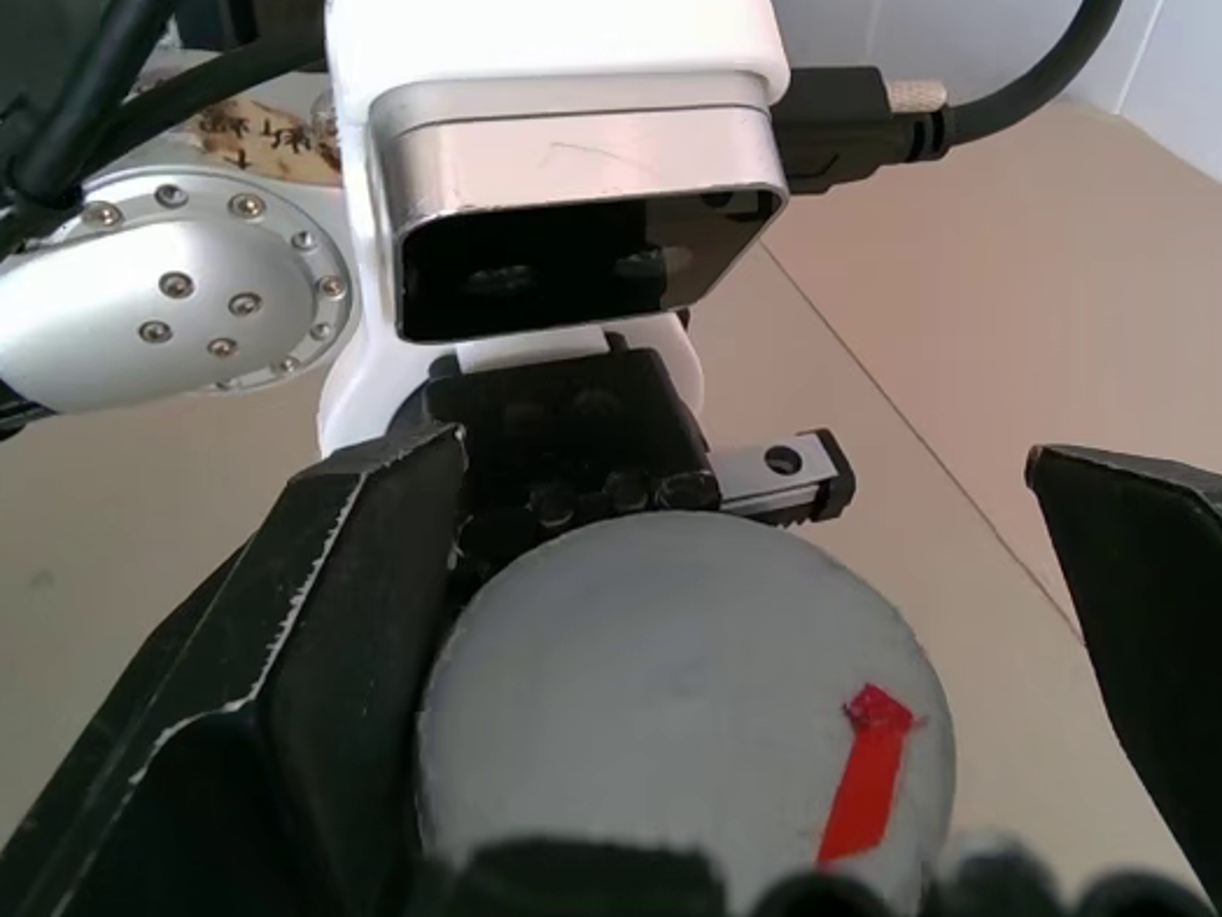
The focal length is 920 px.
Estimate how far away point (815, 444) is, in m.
0.157
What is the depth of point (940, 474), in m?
0.438
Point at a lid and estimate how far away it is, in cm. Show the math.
Pixel: (686, 691)
Edge pixels: (440, 662), (954, 754)
Size in pixels = sqrt((954 - 440)^2 + (754 - 662)^2) = 522 px
Actual size: about 4.8 cm
Distance from the camera = focal length * actual size / size in pixels = 920 * 4.8 / 522 = 8.5 cm
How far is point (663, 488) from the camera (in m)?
0.131
